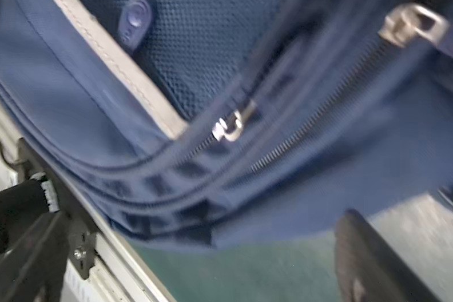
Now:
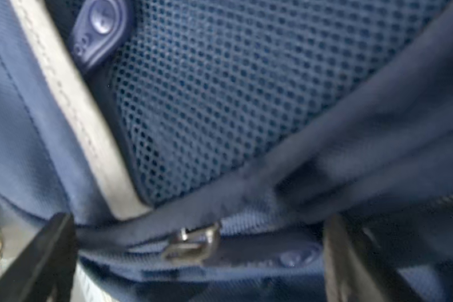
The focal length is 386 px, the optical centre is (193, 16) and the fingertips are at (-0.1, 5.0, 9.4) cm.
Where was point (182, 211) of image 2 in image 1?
[211, 111]
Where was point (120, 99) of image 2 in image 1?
[157, 65]
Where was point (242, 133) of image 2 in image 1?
[234, 57]
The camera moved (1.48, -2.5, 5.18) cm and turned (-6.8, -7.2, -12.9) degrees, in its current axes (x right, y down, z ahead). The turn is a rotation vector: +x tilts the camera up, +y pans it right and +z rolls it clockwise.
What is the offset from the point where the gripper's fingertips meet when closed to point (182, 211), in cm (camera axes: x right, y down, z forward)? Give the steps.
Match in image 1: (211, 111)
Lens distortion: small
With the camera's turn undone = (211, 111) rotated by (6.8, 7.2, 12.9) degrees = (242, 72)
Parallax in y = 72 - 211 = -139 px
Pixels from centre = 72 - 16 = 56 px
Depth = (focal length * move down - pixels from centre * move ahead) / parallax = (386 * (-2.5) - 56 * 5.18) / (-139) = (-965 - 290.08) / (-139) = -1255.08 / (-139) = 9.0 cm
Right of the camera ~ -0.3 cm
Down from the camera ~ 4.3 cm
From the fingertips = (right, down, depth) - fingertips = (-0.3, 4.3, 9.0) - (-0.1, 5.0, 9.4) = (-0.2, -0.7, -0.4) cm
Between the fingers? yes
